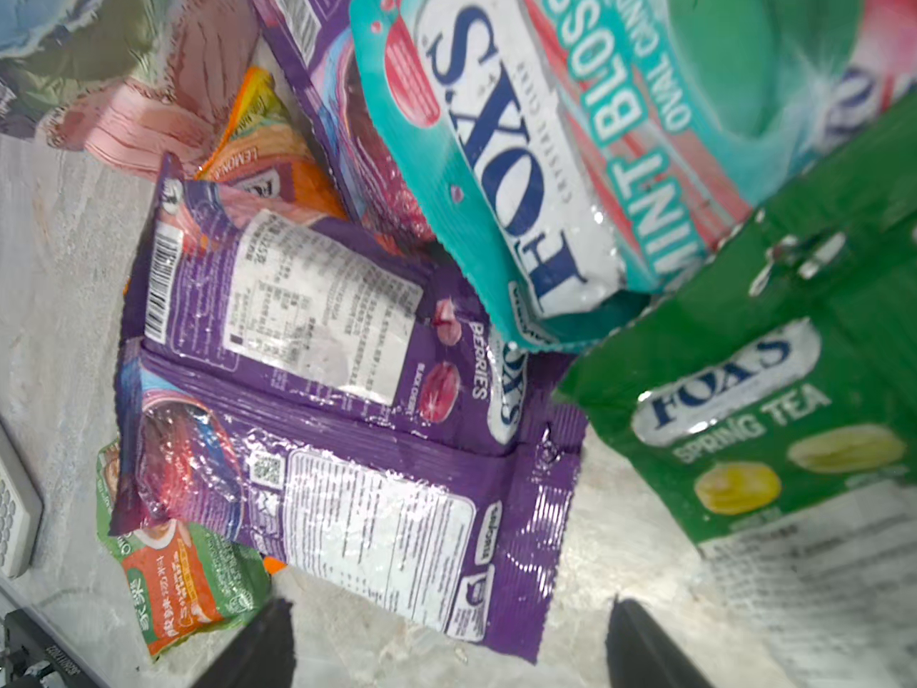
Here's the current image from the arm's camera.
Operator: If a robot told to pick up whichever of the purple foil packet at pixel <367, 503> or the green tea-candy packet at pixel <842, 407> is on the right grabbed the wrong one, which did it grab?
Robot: the purple foil packet
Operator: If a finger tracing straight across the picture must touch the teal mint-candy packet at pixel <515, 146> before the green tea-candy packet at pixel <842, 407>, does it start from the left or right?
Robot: left
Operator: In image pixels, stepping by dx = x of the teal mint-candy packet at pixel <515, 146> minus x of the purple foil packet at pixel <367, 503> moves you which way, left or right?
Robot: right
